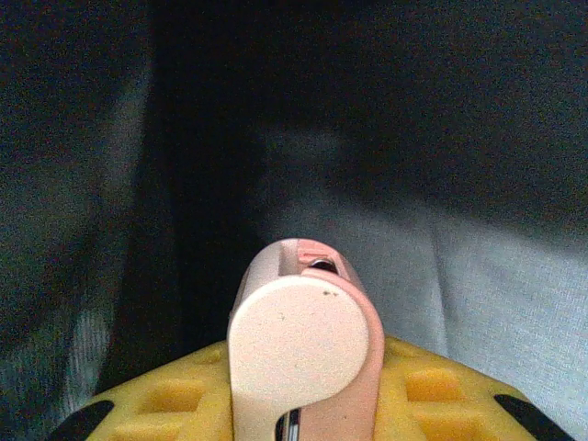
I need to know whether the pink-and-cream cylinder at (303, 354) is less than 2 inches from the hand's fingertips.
yes

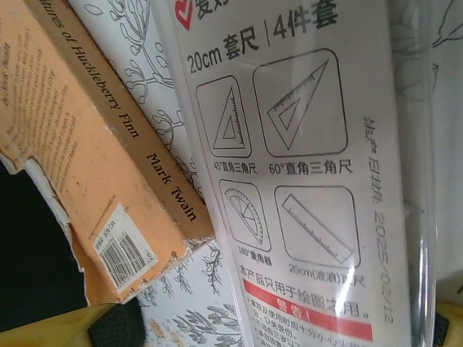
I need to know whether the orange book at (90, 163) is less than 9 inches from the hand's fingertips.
yes

